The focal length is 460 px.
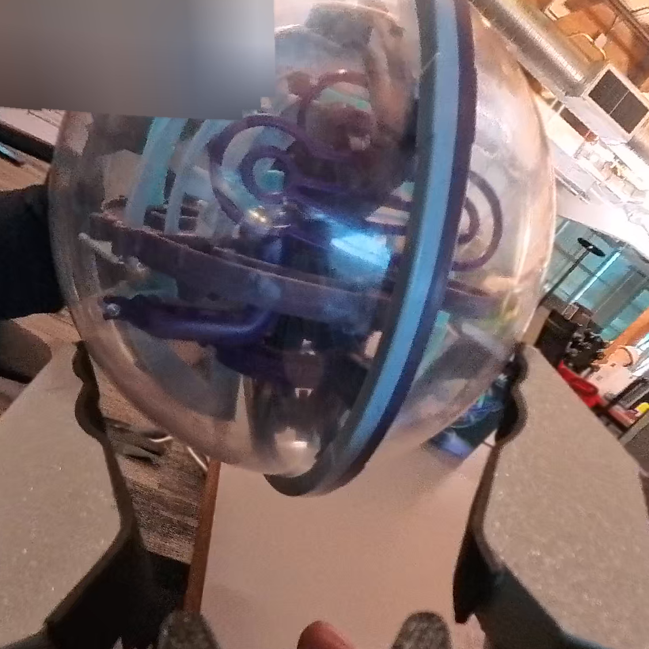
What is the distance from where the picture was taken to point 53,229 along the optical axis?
0.380 ft

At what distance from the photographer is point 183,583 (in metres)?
1.05

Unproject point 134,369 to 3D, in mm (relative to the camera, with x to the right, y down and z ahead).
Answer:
(-47, 12, 110)

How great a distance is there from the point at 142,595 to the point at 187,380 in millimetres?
49

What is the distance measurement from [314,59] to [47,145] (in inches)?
26.50

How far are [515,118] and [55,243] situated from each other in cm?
11.2

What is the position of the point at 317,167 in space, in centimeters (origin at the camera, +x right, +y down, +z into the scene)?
(-0.2, -3.1, 9.9)

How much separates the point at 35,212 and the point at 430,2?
398 mm

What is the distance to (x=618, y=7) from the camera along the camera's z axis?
12.825ft

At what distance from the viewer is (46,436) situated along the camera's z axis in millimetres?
85

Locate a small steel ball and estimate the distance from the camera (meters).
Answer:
[291, 447], 0.108 meters

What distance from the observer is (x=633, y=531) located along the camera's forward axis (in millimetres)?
72

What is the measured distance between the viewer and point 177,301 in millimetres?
102

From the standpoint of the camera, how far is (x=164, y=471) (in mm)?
1359

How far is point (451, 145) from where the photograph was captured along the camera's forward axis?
3.39 inches
